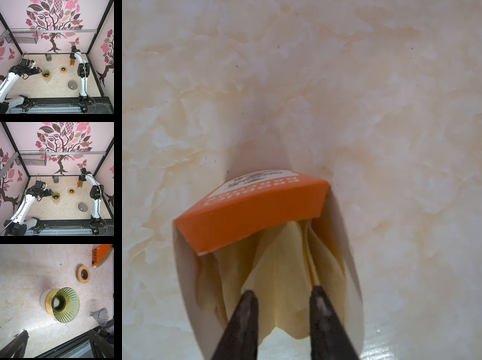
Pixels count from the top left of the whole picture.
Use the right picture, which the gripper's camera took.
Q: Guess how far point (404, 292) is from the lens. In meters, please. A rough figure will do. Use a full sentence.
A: Looking through the camera, point (404, 292) is about 0.22 m away.
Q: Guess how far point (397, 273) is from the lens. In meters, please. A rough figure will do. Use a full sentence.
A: Looking through the camera, point (397, 273) is about 0.22 m away.
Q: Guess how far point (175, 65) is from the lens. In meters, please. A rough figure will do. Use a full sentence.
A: Looking through the camera, point (175, 65) is about 0.19 m away.
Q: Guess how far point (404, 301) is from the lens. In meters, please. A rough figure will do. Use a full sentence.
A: Looking through the camera, point (404, 301) is about 0.22 m away.
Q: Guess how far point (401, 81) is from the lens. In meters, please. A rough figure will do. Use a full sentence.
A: Looking through the camera, point (401, 81) is about 0.21 m away.
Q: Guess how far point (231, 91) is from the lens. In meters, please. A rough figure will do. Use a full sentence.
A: Looking through the camera, point (231, 91) is about 0.20 m away.
